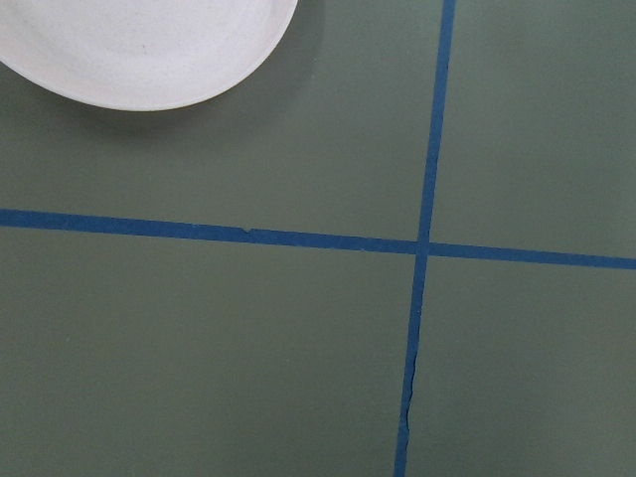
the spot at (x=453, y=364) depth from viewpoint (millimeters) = 369
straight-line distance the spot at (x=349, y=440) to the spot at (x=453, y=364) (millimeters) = 102
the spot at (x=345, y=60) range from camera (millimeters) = 320
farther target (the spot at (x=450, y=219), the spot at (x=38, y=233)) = spot at (x=450, y=219)
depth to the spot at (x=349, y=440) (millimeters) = 347
